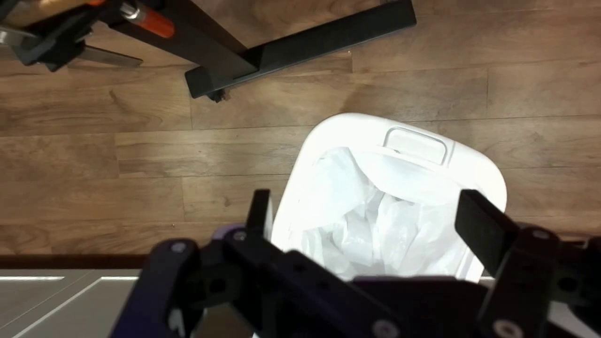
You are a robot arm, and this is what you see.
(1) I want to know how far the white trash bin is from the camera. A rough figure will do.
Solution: ~0.49 m.
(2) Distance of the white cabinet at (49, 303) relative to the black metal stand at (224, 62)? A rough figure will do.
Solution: ~0.74 m.
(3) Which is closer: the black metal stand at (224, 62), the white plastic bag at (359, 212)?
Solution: The white plastic bag.
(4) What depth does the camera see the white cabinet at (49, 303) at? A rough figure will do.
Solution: ~0.86 m.
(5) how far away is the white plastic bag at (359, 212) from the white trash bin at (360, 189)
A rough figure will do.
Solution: ~0.03 m.
